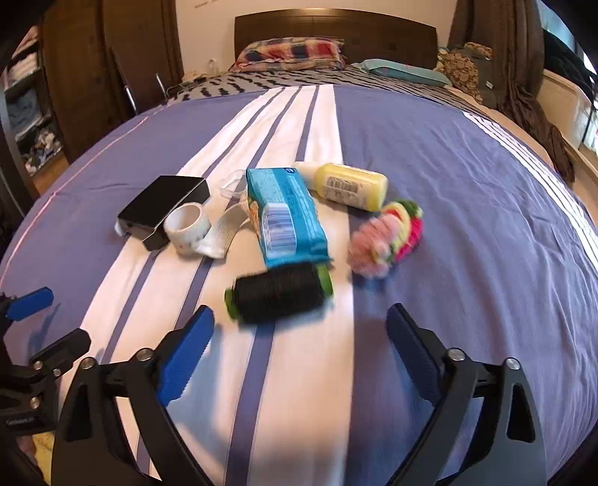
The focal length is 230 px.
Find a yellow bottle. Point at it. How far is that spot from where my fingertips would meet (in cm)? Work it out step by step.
Where the fingertips would meet: pixel (300, 310), depth ≈ 12.9 cm
Yellow bottle: pixel (351, 184), depth ≈ 16.7 cm
Ahead = object depth − fingertip depth = 16.7 − 12.9 = 3.8 cm
Right of the fingertips ≈ 3.9 cm
Down from the fingertips ≈ -8.3 cm
Straight-line distance = √(ahead² + right² + down²) = √(3.8² + 3.9² + (-8.3)²) = 9.9 cm
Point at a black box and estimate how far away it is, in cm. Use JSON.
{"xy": [164, 206], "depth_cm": 17.0}
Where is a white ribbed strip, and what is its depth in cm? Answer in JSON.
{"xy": [221, 235], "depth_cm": 16.3}
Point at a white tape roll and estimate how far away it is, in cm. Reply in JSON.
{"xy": [186, 224], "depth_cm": 16.4}
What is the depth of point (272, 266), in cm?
12.1
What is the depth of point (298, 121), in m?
0.34
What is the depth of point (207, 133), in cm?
34.6
